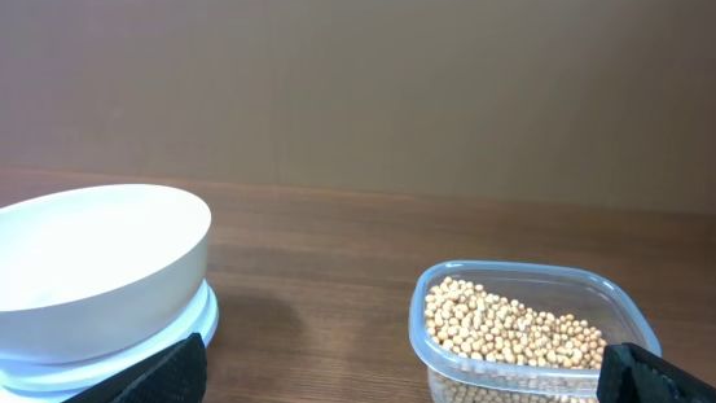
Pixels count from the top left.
[request] Based on the hand-eye camera, up or down to aim at the white scale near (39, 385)?
[reply] Down.
[request] Sideways move to line up with the white scale, please.
[reply] Left 23.2 cm.
[request] Are my fingertips within 70 cm of the white bowl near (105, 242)? Return a boolean.
[reply] True
[request] How far is it, along the gripper's heading, from the fingertips to the white scale?
[reply] 11.6 cm.
